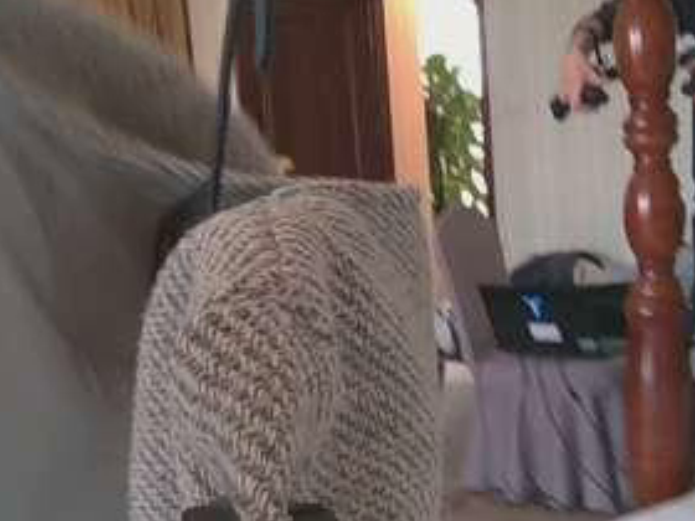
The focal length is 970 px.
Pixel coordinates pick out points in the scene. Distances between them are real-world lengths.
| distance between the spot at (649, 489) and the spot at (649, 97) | 0.6 metres |
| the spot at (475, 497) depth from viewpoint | 3.1 metres |
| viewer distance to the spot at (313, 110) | 5.3 metres |
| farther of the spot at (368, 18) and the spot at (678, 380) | the spot at (368, 18) |
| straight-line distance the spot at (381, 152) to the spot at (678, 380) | 4.2 metres |
